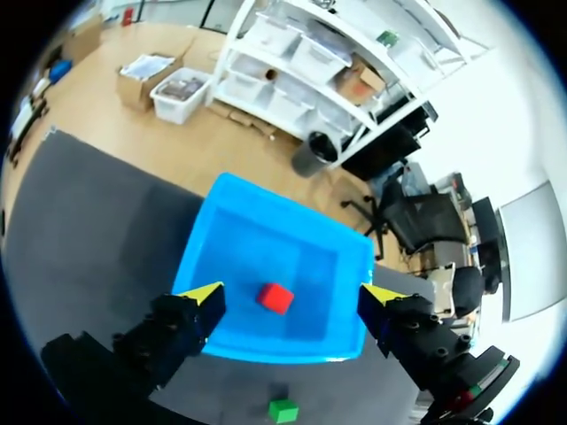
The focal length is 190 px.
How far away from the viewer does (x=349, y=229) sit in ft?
0.780

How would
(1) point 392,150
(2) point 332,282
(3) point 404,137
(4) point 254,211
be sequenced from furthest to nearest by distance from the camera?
(1) point 392,150 → (3) point 404,137 → (2) point 332,282 → (4) point 254,211

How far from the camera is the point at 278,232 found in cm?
25.9

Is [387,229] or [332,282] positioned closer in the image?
[332,282]

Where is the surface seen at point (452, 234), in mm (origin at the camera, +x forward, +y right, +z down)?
(834, 991, 108)

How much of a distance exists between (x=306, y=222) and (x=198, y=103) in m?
1.315

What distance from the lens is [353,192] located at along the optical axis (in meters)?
1.584

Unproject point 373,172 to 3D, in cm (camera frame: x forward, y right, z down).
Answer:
(153.2, 73.3, -39.9)

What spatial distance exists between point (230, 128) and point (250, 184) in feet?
3.921

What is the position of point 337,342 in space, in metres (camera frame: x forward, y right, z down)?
(0.216, 0.066, 0.178)

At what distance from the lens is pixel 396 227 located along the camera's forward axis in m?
1.079

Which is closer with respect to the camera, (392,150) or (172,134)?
(172,134)

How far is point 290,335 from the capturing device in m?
0.221

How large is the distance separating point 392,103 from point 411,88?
0.507 m

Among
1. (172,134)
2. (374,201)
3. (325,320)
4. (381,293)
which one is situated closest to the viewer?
(381,293)

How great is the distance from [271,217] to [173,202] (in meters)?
0.130

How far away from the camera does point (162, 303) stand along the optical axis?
65mm

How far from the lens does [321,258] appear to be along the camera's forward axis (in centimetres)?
28.5

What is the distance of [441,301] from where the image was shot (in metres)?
1.015

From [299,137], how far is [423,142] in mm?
1304

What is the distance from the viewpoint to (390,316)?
0.061 m
